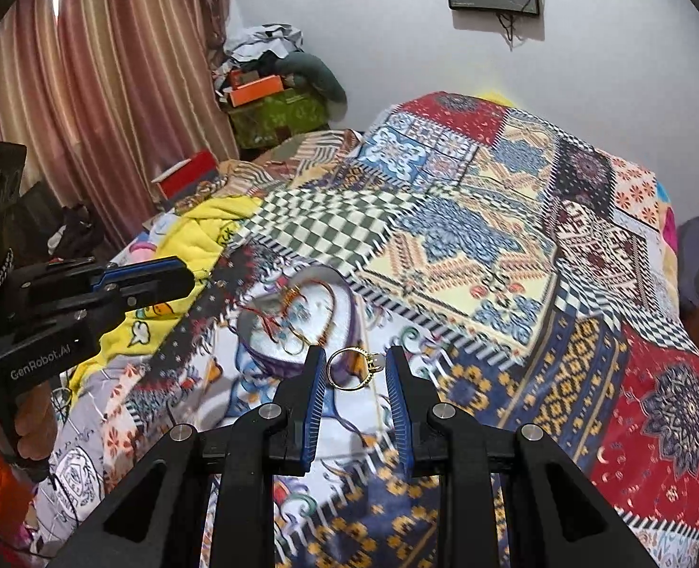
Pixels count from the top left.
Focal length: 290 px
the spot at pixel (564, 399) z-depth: 7 inches
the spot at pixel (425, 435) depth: 3 inches
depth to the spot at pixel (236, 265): 13 inches
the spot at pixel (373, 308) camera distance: 10 inches
